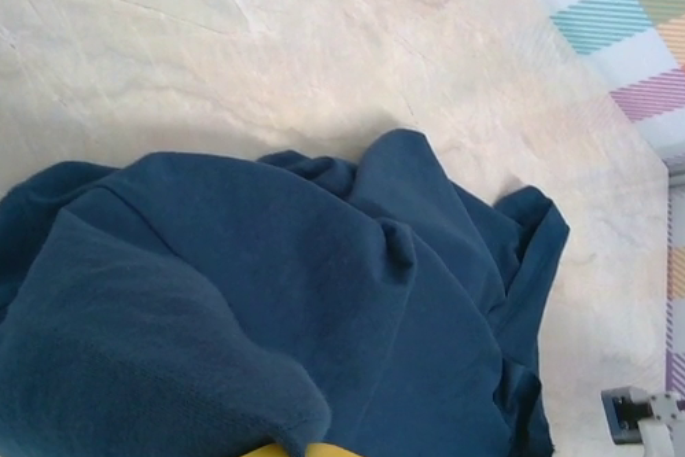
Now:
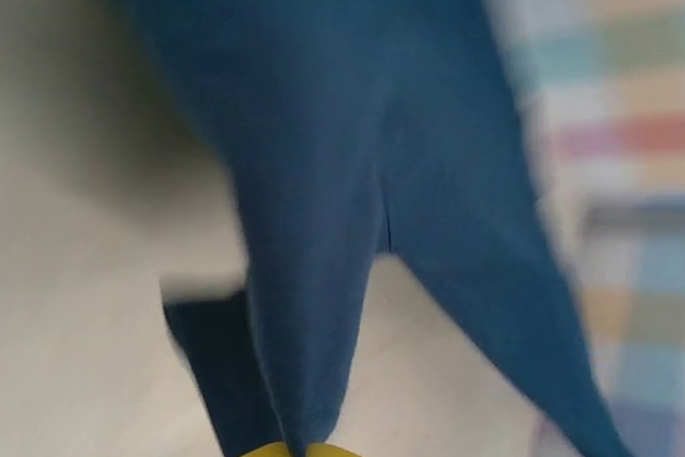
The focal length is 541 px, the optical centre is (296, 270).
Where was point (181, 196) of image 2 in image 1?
hidden
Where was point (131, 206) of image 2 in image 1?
hidden
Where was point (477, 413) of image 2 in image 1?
[588, 377]
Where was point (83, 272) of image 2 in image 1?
hidden
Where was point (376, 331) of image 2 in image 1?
hidden
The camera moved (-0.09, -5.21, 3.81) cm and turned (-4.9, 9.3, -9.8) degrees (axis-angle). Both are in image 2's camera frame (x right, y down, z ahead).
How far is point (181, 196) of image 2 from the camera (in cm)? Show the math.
Same point in image 1: hidden, so can't triangulate
Depth by eye ≈ 28.8 cm
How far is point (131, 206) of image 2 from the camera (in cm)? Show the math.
Same point in image 1: hidden, so can't triangulate
Depth by eye ≈ 26.6 cm
